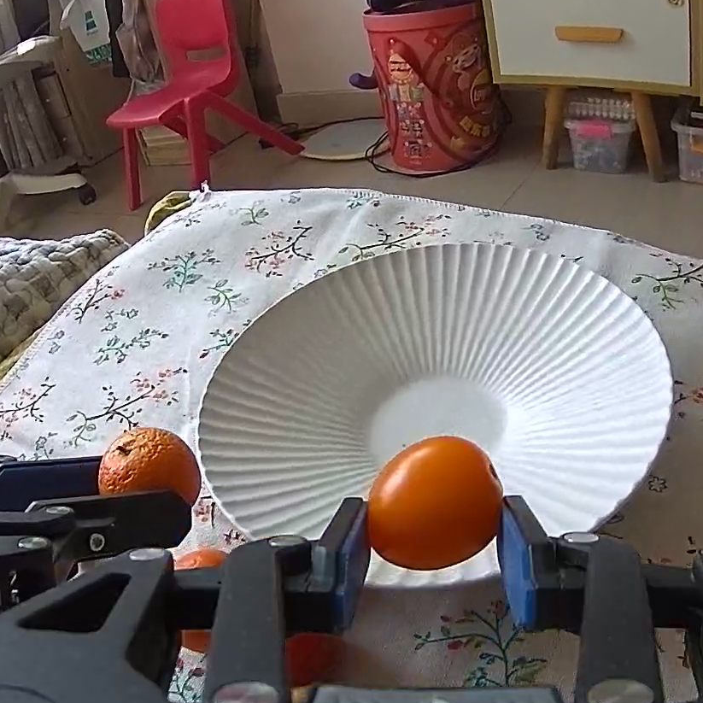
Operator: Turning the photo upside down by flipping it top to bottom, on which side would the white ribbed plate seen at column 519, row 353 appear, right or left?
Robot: Right
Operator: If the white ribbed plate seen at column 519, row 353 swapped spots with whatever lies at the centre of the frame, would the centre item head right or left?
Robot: Right
